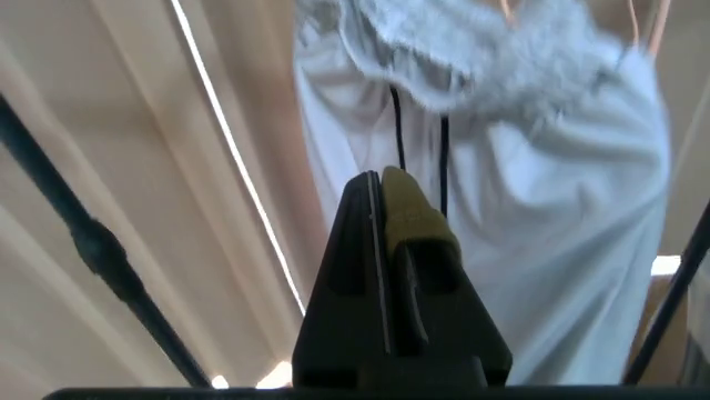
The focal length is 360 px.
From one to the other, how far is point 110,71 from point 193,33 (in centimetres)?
15.8

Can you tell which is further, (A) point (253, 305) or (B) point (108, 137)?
(A) point (253, 305)

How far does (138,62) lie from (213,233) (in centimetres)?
36.9

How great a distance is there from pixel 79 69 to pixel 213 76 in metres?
0.211

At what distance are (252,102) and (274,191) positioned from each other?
18.9 cm

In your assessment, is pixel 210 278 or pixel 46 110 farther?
pixel 210 278

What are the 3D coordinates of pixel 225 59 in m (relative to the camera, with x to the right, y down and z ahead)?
(-0.207, -0.234, 0.594)

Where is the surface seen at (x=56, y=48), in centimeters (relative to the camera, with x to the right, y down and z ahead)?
(-46.3, -24.0, 56.3)

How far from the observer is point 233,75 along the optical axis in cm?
60.9

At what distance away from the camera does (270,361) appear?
1086 millimetres

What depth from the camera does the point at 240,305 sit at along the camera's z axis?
93.1 cm

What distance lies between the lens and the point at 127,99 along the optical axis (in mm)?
620

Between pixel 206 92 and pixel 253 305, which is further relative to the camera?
pixel 253 305

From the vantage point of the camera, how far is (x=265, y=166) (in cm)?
71.1

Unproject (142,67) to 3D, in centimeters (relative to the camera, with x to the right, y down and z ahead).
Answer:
(-34.4, -22.1, 59.3)

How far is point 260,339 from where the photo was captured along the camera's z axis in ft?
3.338

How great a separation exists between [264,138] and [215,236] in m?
0.270

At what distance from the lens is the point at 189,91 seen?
623mm

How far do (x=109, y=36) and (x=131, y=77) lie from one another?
65mm

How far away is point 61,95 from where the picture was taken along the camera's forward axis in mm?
605

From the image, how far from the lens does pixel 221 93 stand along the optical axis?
626 millimetres
